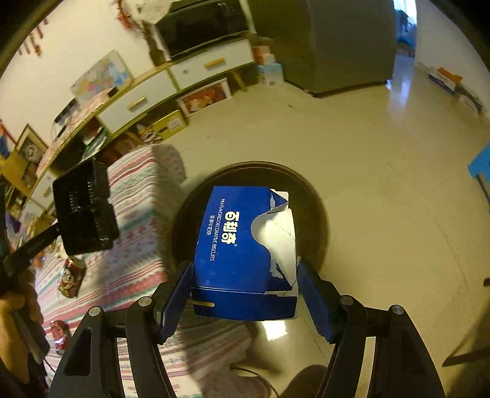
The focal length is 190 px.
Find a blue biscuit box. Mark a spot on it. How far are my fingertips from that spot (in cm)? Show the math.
Where the fingertips would meet: at (247, 267), depth: about 12.9 cm
Blue biscuit box: at (245, 279), depth: about 10.6 cm
Ahead = object depth - fingertip depth = 10.6 - 12.9 = -2.3 cm
Right of the fingertips: about -0.1 cm
Down from the fingertips: about 0.1 cm
Distance = sqrt(ahead^2 + right^2 + down^2) = sqrt((-2.3)^2 + (-0.1)^2 + 0.1^2) = 2.3 cm
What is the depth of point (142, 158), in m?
0.397
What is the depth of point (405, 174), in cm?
52.5
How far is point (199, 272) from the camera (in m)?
0.109
